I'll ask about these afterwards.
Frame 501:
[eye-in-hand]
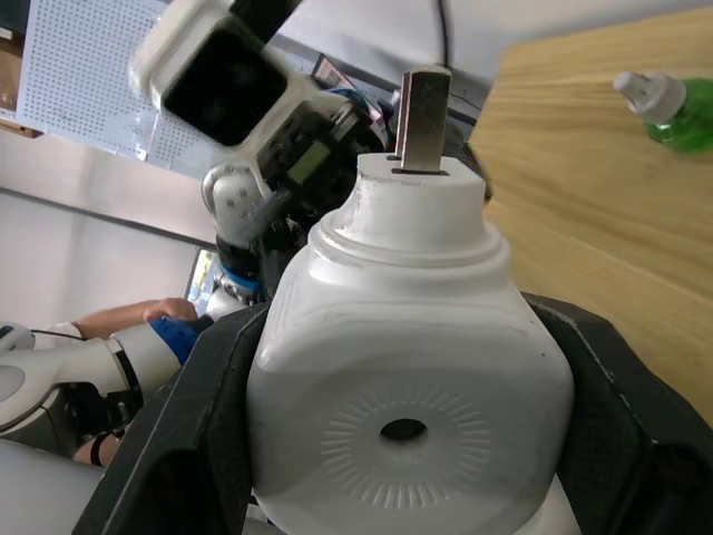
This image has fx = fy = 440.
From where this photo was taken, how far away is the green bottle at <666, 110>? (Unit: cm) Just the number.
29.0
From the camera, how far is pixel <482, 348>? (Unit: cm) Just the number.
6.7
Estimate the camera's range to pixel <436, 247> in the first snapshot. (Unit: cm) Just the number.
7.0
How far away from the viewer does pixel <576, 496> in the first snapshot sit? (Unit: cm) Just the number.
7.3
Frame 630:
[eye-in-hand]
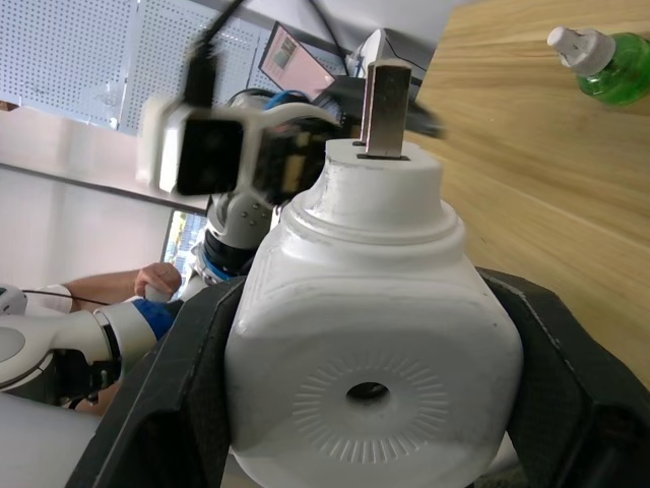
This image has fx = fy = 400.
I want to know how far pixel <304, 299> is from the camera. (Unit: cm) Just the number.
6.6
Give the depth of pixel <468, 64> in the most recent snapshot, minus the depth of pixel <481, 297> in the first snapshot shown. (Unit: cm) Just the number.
42.6
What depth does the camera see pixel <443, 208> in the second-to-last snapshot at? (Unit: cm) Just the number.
6.9
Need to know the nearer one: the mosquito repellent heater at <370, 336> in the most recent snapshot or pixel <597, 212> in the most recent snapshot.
mosquito repellent heater at <370, 336> in the most recent snapshot
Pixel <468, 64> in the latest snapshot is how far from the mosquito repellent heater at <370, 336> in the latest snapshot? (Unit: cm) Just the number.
52.3
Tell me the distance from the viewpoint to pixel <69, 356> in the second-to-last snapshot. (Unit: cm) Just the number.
31.0
